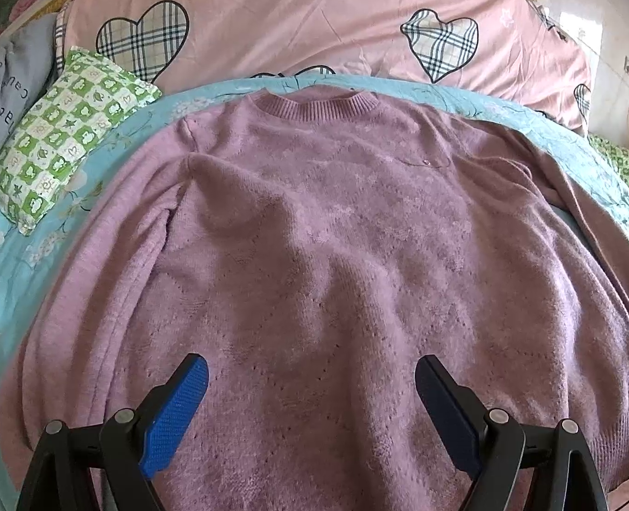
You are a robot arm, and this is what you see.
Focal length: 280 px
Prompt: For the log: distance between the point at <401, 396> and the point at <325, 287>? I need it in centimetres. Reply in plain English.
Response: It comes to 8.0 centimeters.

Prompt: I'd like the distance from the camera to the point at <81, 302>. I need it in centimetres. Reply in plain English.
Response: Roughly 16.1 centimeters.

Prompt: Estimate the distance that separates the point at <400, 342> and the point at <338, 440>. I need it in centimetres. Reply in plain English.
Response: It comes to 6.6 centimeters.

